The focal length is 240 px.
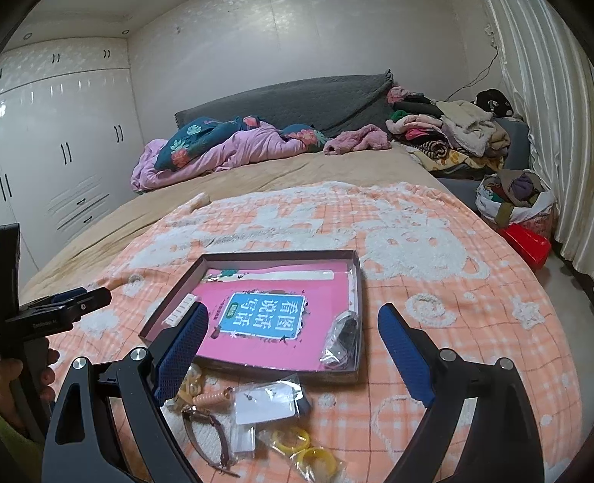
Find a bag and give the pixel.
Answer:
(305, 449)

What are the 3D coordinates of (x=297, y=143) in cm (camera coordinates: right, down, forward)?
(0.3, -65.7, 148.0)

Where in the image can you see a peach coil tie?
(213,397)

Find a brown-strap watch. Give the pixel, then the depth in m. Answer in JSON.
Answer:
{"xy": [207, 432], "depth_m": 0.186}

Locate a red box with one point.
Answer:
[528, 241]

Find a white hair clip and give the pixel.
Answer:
[179,312]

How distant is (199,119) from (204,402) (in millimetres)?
1858

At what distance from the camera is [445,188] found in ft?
2.278

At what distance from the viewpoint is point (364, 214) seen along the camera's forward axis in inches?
23.16

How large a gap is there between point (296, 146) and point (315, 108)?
0.632 m

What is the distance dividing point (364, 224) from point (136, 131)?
3.047m

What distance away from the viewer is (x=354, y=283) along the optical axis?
360mm

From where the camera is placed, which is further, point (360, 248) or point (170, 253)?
point (170, 253)

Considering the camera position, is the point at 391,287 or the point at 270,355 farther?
the point at 391,287

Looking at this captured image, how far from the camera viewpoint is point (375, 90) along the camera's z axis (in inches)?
64.03

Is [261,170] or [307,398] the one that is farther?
[261,170]

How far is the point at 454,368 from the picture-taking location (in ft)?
0.200

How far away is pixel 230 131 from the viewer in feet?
5.004

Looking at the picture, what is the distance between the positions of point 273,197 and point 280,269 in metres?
0.415

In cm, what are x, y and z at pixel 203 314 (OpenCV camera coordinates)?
(-4.7, 3.7, 10.8)

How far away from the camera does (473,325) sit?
0.238 m

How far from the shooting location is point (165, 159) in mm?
1376
